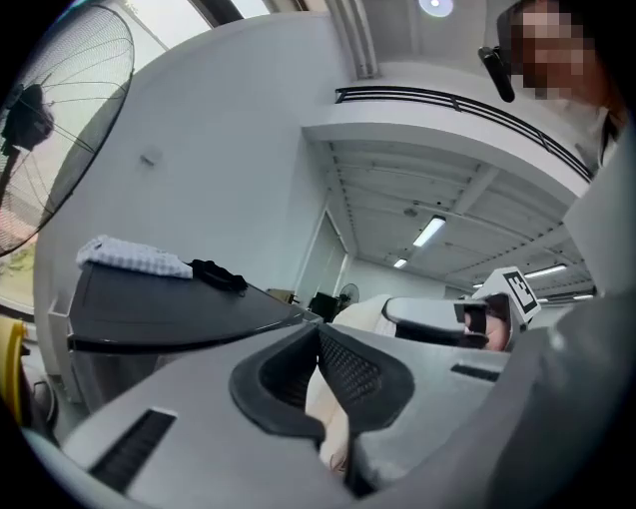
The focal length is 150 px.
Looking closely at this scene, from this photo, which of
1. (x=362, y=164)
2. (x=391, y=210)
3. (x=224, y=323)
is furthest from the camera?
(x=391, y=210)

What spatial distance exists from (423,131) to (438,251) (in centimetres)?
340.2

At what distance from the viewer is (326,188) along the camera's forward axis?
86.75 inches

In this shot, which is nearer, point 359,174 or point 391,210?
point 359,174

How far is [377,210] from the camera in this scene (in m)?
2.73

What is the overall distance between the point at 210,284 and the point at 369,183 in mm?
2362

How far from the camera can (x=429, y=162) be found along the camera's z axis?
4.393 ft

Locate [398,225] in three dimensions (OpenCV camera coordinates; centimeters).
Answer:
(171.9, -62.2, 297.2)

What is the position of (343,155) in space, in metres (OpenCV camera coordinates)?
(0.343, -1.308, 1.767)

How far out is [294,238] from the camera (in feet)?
5.83

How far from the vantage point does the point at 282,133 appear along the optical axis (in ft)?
3.56

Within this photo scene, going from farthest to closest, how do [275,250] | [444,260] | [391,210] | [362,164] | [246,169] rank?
1. [444,260]
2. [391,210]
3. [362,164]
4. [275,250]
5. [246,169]

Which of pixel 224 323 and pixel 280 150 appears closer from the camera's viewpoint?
pixel 224 323

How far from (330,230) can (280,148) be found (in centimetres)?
230.7

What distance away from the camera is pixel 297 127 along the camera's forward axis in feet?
3.98

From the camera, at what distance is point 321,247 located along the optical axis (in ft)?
10.24

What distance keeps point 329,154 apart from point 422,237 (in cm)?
206.7

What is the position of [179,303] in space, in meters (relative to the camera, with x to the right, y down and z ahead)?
(-0.267, 0.097, 0.225)

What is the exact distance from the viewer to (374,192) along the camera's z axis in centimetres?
226.6

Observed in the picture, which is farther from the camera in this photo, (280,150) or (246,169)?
(280,150)

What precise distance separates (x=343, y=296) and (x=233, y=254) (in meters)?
2.91

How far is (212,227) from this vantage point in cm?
84.4

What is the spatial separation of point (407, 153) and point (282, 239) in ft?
5.64
